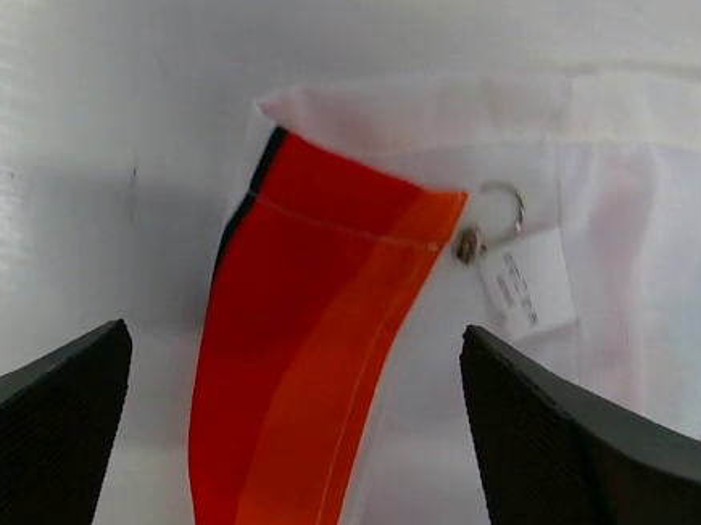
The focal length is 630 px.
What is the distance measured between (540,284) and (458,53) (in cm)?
8.6

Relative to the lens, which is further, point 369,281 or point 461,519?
point 461,519

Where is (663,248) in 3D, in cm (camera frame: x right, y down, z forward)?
(11.3, -0.5, 23.2)

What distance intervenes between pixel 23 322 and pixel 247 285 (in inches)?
2.53

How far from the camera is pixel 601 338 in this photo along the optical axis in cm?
24.0

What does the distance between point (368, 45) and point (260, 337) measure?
0.09 metres

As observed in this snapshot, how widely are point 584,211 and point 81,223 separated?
15.9 cm

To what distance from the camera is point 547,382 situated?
108 millimetres

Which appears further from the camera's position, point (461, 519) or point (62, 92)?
point (461, 519)

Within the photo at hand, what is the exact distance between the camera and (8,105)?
152mm

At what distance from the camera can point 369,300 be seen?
19.4 cm

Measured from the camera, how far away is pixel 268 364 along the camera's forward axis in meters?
0.19

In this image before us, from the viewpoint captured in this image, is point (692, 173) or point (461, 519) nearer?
point (692, 173)

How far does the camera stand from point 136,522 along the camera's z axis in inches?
8.25

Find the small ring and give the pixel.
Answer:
(521, 213)

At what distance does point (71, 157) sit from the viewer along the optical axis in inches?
6.35

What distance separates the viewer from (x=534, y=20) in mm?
184

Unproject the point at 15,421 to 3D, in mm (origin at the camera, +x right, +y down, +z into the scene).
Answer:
(-50, 24, 91)
